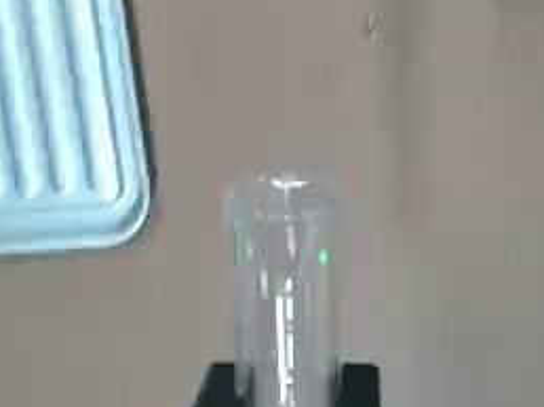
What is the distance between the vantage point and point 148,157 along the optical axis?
42.2 cm

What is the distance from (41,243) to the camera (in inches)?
17.16

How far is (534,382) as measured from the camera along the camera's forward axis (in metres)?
0.416

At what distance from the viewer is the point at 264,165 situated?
41.2 cm

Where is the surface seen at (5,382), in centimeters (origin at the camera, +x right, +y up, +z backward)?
(-14.6, -9.8, -47.2)

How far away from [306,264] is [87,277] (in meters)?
0.317

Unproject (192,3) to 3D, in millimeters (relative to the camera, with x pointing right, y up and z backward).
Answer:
(-38, 98, -397)

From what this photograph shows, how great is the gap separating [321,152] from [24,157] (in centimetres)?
15.3

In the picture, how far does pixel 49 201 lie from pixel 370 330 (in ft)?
0.583

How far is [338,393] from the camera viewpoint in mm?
143

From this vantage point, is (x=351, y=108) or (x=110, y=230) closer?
(x=351, y=108)

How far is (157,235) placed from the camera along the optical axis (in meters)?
0.432

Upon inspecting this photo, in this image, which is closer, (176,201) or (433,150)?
(433,150)

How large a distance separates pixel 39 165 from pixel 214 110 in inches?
3.78

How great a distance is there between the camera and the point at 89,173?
0.425 metres

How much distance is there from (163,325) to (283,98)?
139mm

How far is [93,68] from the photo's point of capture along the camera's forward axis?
41.0cm

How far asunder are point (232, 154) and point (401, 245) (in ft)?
0.315

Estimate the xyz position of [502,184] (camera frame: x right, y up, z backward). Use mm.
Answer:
(113, 9, -392)

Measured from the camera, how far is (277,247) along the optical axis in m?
0.146
